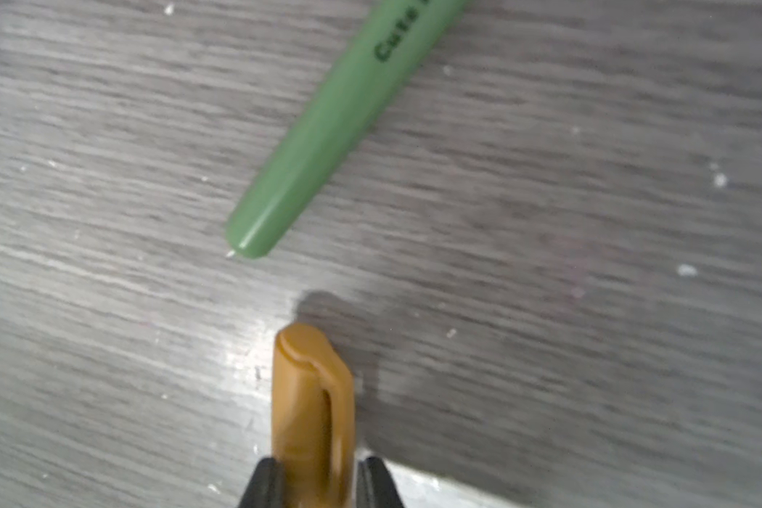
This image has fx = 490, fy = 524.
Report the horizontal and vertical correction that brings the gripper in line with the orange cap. left: 4 mm and up: 18 mm
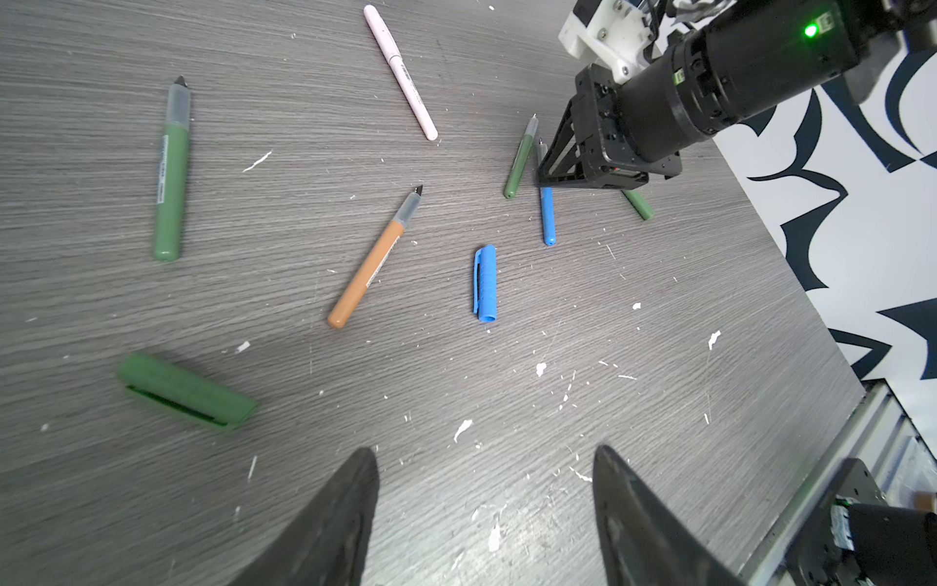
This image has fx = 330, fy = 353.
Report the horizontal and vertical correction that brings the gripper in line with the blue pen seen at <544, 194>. right: 65 mm and up: 16 mm
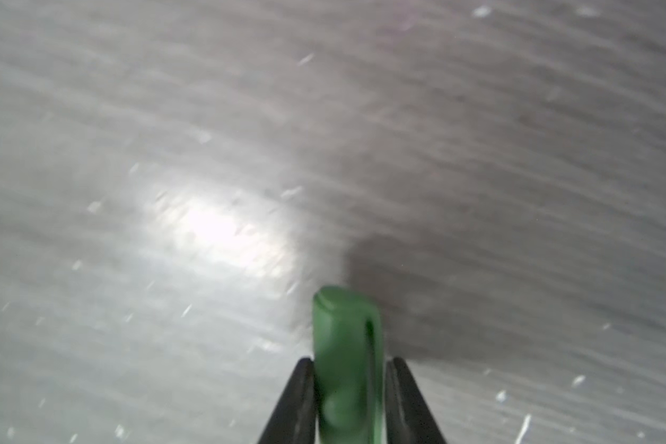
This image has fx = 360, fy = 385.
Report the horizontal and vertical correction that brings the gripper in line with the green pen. left: 3 mm and up: 24 mm
